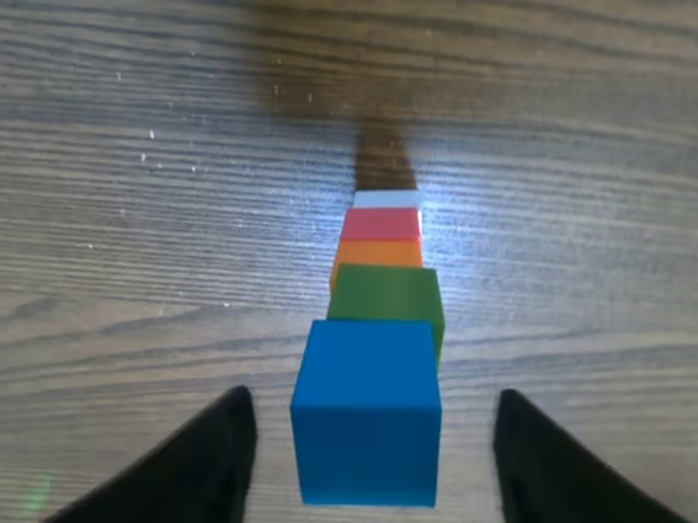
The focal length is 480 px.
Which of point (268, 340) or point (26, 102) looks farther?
point (268, 340)

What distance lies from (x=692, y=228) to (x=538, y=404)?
11.0 cm

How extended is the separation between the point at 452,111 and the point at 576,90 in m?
0.05

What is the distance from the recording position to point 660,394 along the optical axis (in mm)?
231

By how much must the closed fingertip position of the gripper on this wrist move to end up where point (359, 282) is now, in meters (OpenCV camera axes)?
(-0.003, -0.026, 0.021)

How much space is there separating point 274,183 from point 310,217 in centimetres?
2.0

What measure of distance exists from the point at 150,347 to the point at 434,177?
16.0 cm

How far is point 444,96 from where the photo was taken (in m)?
0.18

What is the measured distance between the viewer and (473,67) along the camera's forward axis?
173 mm

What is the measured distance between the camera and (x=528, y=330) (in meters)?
0.22

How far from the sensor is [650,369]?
0.23 metres

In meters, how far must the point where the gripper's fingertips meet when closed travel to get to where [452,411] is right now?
0.16

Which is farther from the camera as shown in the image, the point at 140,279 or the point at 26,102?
the point at 140,279

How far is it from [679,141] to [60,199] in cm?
25.5

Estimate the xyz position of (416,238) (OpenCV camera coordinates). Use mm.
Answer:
(21, -7, 148)

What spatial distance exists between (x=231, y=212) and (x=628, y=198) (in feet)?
0.54

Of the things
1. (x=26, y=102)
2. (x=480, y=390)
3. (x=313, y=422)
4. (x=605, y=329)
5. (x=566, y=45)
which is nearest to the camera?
(x=313, y=422)

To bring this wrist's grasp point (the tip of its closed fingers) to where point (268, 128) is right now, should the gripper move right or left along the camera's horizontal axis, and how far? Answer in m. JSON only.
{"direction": "left", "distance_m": 0.037}

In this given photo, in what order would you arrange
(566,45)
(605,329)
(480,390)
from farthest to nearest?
(480,390)
(605,329)
(566,45)

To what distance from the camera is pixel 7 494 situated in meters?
0.30

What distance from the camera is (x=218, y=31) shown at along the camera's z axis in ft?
0.57

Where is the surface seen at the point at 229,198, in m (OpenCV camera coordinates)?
(-0.050, -0.027, 0.203)

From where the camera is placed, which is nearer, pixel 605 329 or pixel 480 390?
pixel 605 329

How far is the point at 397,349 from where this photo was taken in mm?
94

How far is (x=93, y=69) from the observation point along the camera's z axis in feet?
0.61

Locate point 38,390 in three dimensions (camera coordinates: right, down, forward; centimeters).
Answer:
(-16.3, 6.8, 25.7)

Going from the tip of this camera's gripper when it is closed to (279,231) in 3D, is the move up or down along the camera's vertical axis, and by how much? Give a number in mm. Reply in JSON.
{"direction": "up", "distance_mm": 44}
